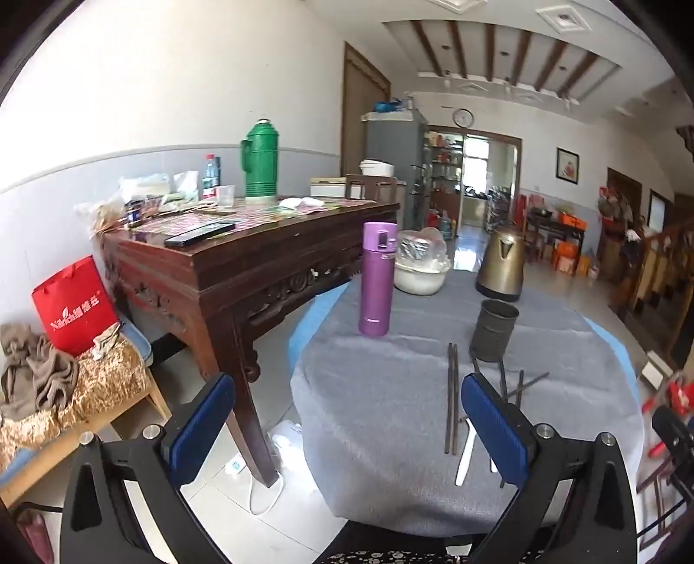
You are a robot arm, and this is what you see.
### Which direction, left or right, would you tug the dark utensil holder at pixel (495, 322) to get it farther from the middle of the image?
right

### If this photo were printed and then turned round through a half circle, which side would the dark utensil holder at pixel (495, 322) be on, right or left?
left

